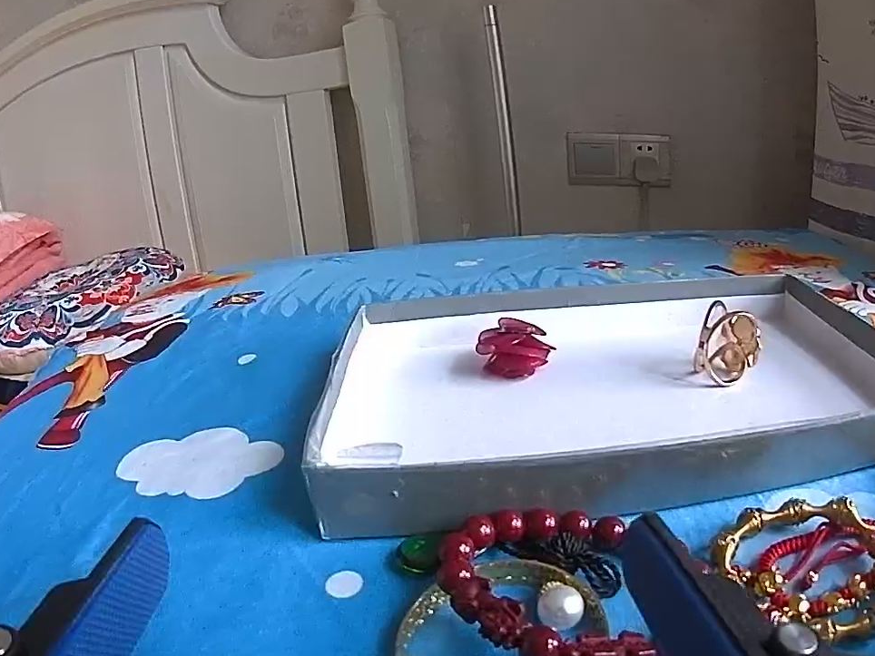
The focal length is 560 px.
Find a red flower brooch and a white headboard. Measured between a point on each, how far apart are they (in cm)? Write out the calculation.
Red flower brooch: pixel (516, 354), depth ≈ 27.8 cm
White headboard: pixel (127, 124), depth ≈ 95.9 cm
Difference in the image plane ≈ 77.0 cm
Depth difference = 95.9 - 27.8 = 68.1 cm
Distance = √(difference in the image plane² + depth difference²) = √(77.0² + 68.1²) = 102.8 cm
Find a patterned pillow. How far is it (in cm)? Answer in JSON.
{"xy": [72, 300], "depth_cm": 67.4}
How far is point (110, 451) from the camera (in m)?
0.274
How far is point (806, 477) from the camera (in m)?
0.177
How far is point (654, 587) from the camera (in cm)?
9.1
